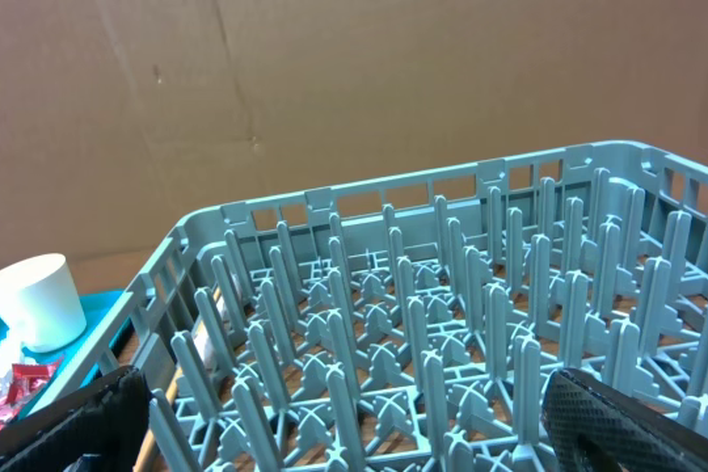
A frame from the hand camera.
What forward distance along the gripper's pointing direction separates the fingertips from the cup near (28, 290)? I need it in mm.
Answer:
About 252 mm.
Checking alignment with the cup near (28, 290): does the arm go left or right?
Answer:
Left for the cup near (28, 290).
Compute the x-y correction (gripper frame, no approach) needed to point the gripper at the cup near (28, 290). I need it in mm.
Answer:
It's 290 mm to the left and 134 mm down in the gripper's frame.
